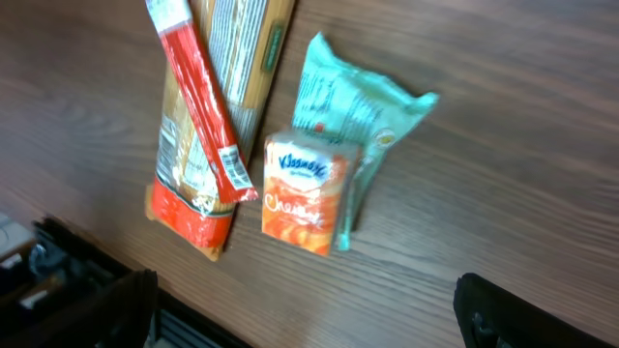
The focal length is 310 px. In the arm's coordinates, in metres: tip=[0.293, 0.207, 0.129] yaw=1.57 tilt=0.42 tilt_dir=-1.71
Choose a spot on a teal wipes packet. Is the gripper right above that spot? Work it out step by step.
Teal wipes packet: at (355, 107)
Where the gripper would land: (389, 157)
Error right in the image ≈ -0.018 m
Error up in the image ≈ 0.036 m
Image right, in the arm's axes = (cos(yaw), sin(yaw)) = (cos(1.57), sin(1.57)) = (0.001, 1.000)
Image up, in the arm's axes = (-sin(yaw), cos(yaw)) = (-1.000, 0.001)
Move = error right × image right + error up × image up = -0.018 × (0.001, 1.000) + 0.036 × (-1.000, 0.001) = (-0.036, -0.018) m
Goal = tip + move = (0.293, 0.207) + (-0.036, -0.018) = (0.257, 0.189) m
Distance to move = √((-0.036)² + (-0.018)²) = 0.040 m
Lined up (within 0.02 m)? 0.040 ≥ 0.02, so no
